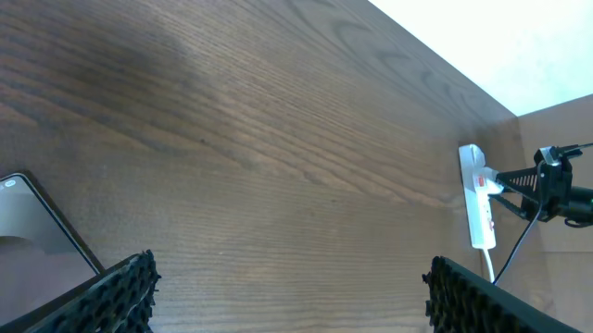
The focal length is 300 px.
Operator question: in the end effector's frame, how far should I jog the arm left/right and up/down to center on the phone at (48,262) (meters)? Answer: It's 0.161 meters left and 0.068 meters down in the gripper's frame.
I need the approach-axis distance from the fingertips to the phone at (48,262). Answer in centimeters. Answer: About 7.5 centimeters along the axis.
